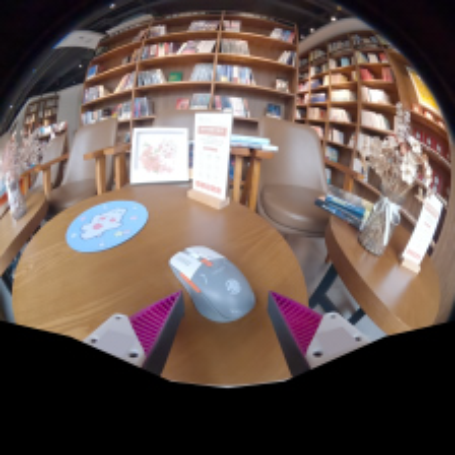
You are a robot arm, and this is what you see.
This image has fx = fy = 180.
1. I'm about to grab the mouse. How wide is it? Answer in millimeters. A rough figure will do.
about 63 millimeters
2. I'd like the distance from the camera to the mouse. Answer in millimeters. A rough figure will do.
about 185 millimeters
